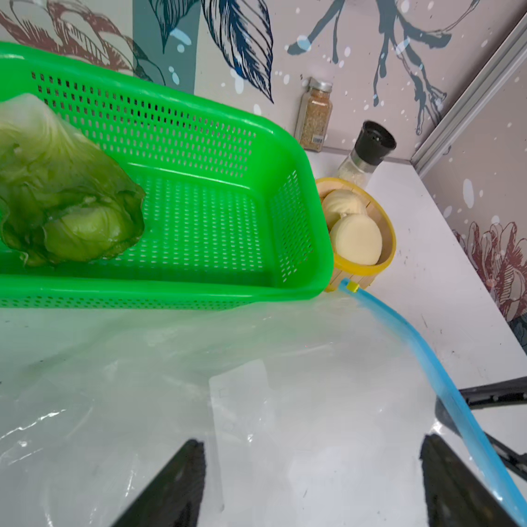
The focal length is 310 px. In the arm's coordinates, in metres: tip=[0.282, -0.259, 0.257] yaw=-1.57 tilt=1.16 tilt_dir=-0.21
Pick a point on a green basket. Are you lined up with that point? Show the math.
Green basket: at (235, 243)
Spot straight below the gripper: (187, 498)
Gap right in the image ≈ 0.000 m
Gap up in the image ≈ 0.271 m
Image right, in the arm's axes = (cos(yaw), sin(yaw)) = (cos(-1.57), sin(-1.57)) = (0.001, -1.000)
Image up, in the arm's axes = (-sin(yaw), cos(yaw)) = (1.000, 0.001)
Move = gap right × image right + gap up × image up = 0.000 × (0.001, -1.000) + 0.271 × (1.000, 0.001) = (0.271, 0.000) m
Target = tip + move = (0.282, -0.259) + (0.271, 0.000) = (0.553, -0.259) m
Distance to move = √(0.271² + 0.000²) = 0.271 m
Lined up (within 0.02 m)? 0.271 ≥ 0.02, so no
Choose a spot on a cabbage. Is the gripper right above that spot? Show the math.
Cabbage: at (67, 198)
Spot straight below the gripper: (187, 498)
Gap right in the image ≈ -0.154 m
Gap up in the image ≈ 0.188 m
Image right, in the arm's axes = (cos(yaw), sin(yaw)) = (cos(-1.57), sin(-1.57)) = (0.001, -1.000)
Image up, in the arm's axes = (-sin(yaw), cos(yaw)) = (1.000, 0.001)
Move = gap right × image right + gap up × image up = -0.154 × (0.001, -1.000) + 0.188 × (1.000, 0.001) = (0.188, 0.154) m
Target = tip + move = (0.282, -0.259) + (0.188, 0.154) = (0.470, -0.105) m
Distance to move = √(0.188² + 0.154²) = 0.243 m
Lined up (within 0.02 m)? 0.243 ≥ 0.02, so no
